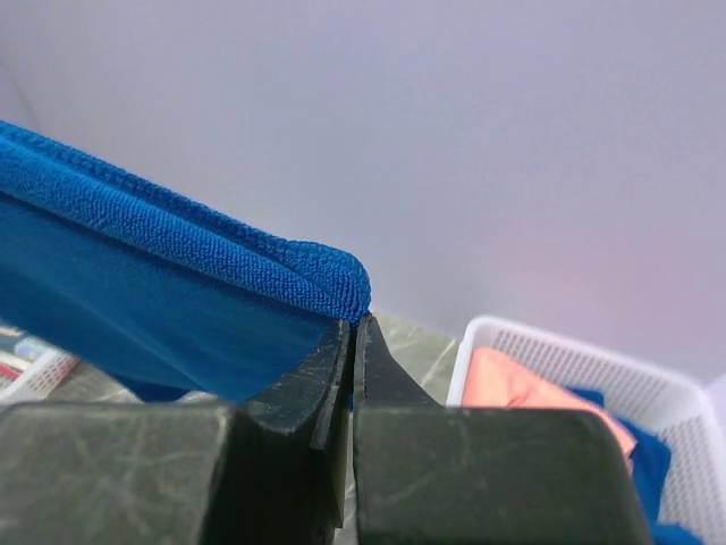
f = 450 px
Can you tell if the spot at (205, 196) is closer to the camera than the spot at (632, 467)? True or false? false
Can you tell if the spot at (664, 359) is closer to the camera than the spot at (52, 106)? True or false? true
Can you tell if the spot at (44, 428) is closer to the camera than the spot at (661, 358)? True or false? true
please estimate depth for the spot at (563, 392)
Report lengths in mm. 652 mm
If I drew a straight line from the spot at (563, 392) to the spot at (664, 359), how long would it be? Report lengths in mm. 148 mm
